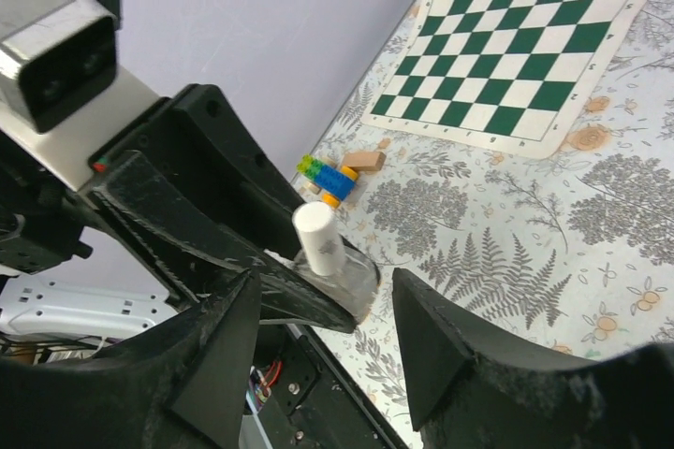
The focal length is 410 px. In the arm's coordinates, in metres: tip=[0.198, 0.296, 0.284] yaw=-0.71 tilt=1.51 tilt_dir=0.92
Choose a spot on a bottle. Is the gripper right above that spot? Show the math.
Bottle: pixel (336, 267)
Where the gripper would land: (569, 401)
Gap right in the image ≈ -0.008 m
Gap up in the image ≈ 0.013 m
Image right, in the arm's axes = (cos(yaw), sin(yaw)) = (cos(-0.71), sin(-0.71)) = (0.758, -0.652)
Image up, in the arm's axes = (-sin(yaw), cos(yaw)) = (0.652, 0.758)
Move = gap right × image right + gap up × image up = -0.008 × (0.758, -0.652) + 0.013 × (0.652, 0.758) = (0.002, 0.015) m
New position = tip + move = (0.198, 0.296) + (0.002, 0.015) = (0.200, 0.311) m
Distance to move = √(0.002² + 0.015²) = 0.015 m
Lined up (within 0.02 m)? 0.015 < 0.02, so yes
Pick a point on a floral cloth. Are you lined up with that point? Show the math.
Floral cloth: pixel (576, 233)
Where the gripper would land: (569, 401)
Gap right in the image ≈ 0.050 m
Gap up in the image ≈ 0.135 m
Image right, in the arm's axes = (cos(yaw), sin(yaw)) = (cos(-0.71), sin(-0.71)) = (0.758, -0.652)
Image up, in the arm's axes = (-sin(yaw), cos(yaw)) = (0.652, 0.758)
Move = gap right × image right + gap up × image up = 0.050 × (0.758, -0.652) + 0.135 × (0.652, 0.758) = (0.126, 0.070) m
New position = tip + move = (0.198, 0.296) + (0.126, 0.070) = (0.324, 0.366) m
Distance to move = √(0.126² + 0.070²) = 0.144 m
Lined up (within 0.02 m)? 0.144 ≥ 0.02, so no
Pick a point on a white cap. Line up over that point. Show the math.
White cap: pixel (314, 219)
Where the gripper would land: (569, 401)
Gap right in the image ≈ 0.004 m
Gap up in the image ≈ 0.020 m
Image right, in the arm's axes = (cos(yaw), sin(yaw)) = (cos(-0.71), sin(-0.71)) = (0.758, -0.652)
Image up, in the arm's axes = (-sin(yaw), cos(yaw)) = (0.652, 0.758)
Move = gap right × image right + gap up × image up = 0.004 × (0.758, -0.652) + 0.020 × (0.652, 0.758) = (0.016, 0.013) m
New position = tip + move = (0.198, 0.296) + (0.016, 0.013) = (0.214, 0.309) m
Distance to move = √(0.016² + 0.013²) = 0.021 m
Lined up to begin with (within 0.02 m)? 0.021 ≥ 0.02, so no
